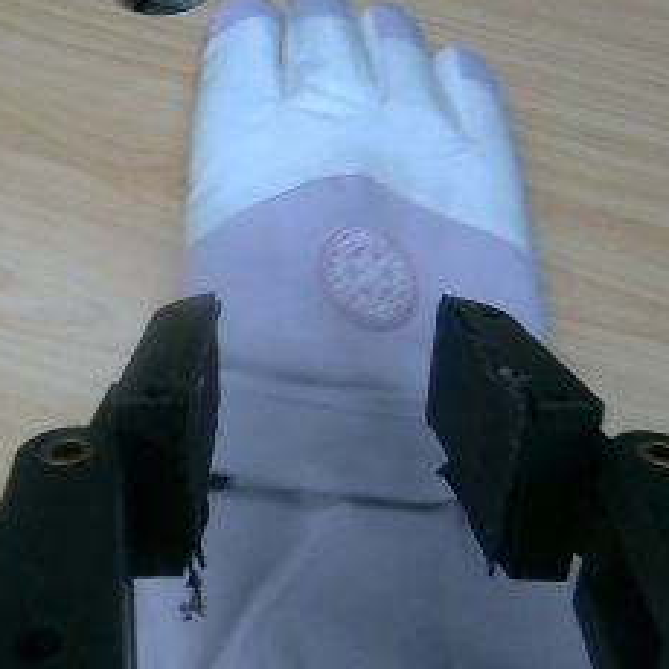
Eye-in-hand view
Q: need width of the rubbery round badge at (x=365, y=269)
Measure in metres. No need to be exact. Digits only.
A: 0.03
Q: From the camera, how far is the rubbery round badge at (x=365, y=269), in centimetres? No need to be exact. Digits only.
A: 18
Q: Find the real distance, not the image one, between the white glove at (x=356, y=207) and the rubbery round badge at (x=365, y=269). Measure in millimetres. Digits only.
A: 20
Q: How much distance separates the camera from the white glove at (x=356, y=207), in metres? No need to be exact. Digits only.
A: 0.19
